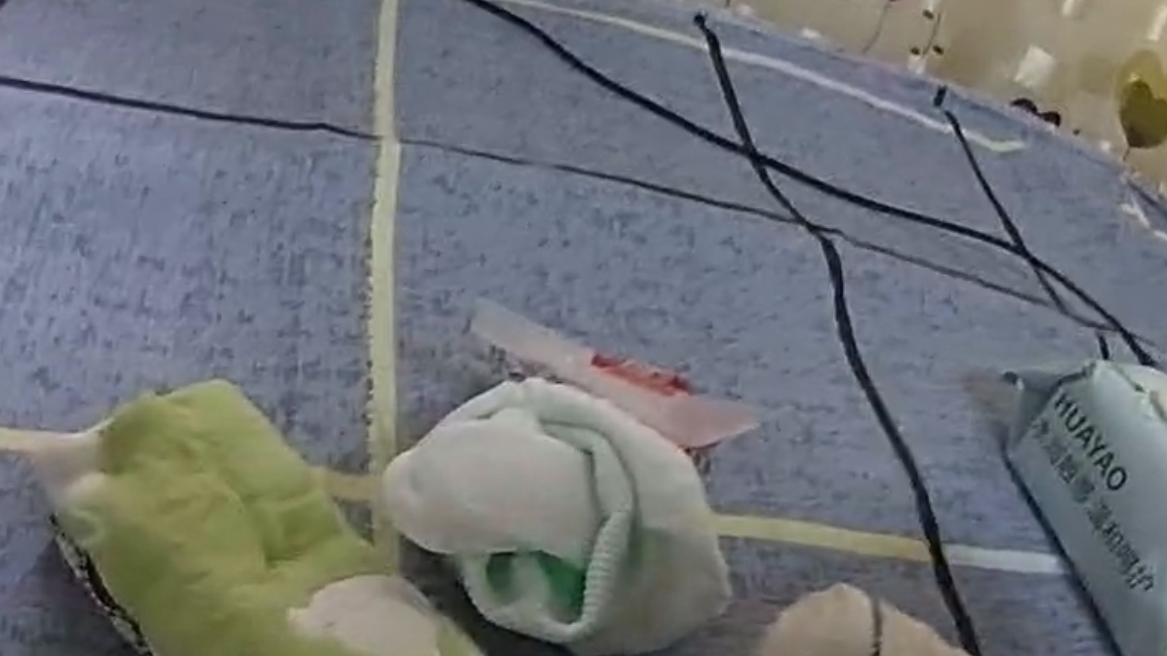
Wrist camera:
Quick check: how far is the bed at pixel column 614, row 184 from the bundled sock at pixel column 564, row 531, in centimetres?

around 19.8 centimetres

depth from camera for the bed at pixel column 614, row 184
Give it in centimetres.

around 35.9 centimetres

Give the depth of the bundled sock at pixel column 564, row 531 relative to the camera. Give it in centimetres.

around 20.0 centimetres

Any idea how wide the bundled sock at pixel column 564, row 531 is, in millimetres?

around 69 millimetres

